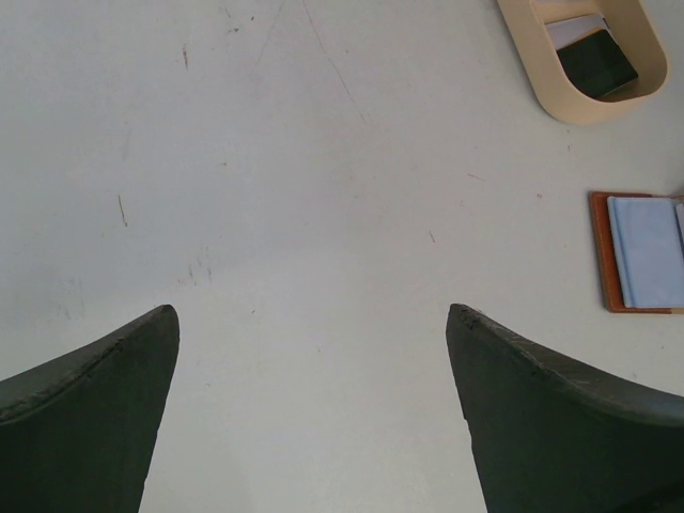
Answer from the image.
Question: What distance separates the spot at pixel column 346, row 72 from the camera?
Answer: Roughly 0.393 m.

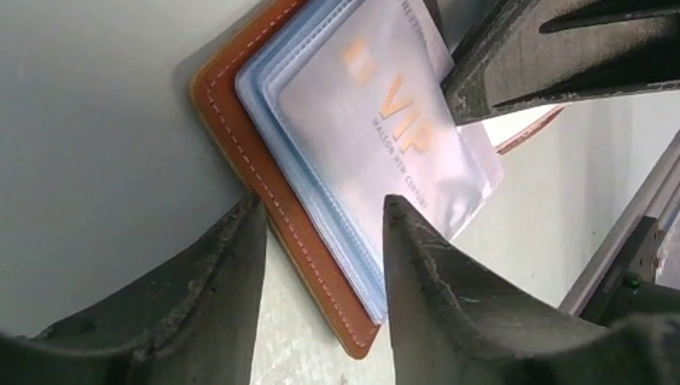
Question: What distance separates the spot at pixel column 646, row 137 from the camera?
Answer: Roughly 0.463 m.

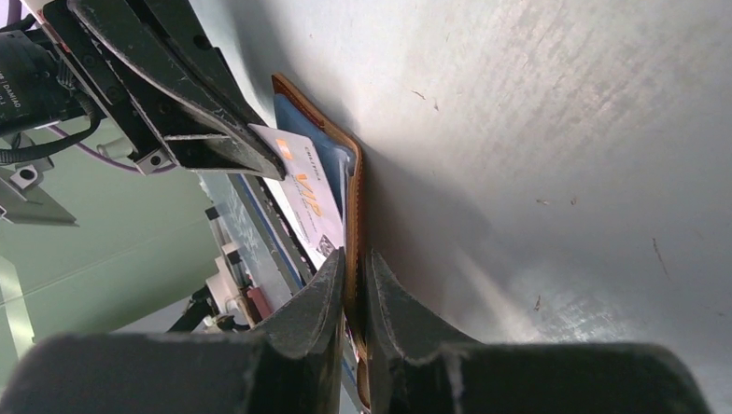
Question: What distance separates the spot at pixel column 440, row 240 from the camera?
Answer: Roughly 0.145 m.

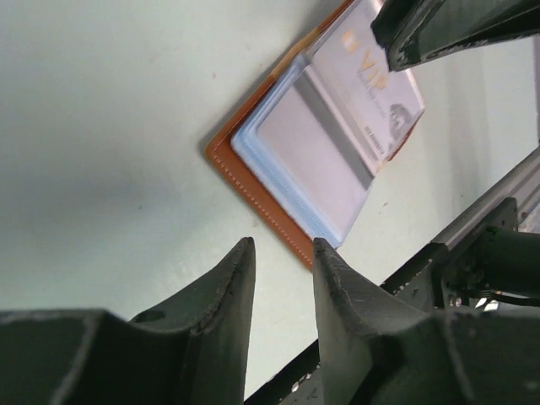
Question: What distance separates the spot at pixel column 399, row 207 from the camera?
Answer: Roughly 0.277 m.

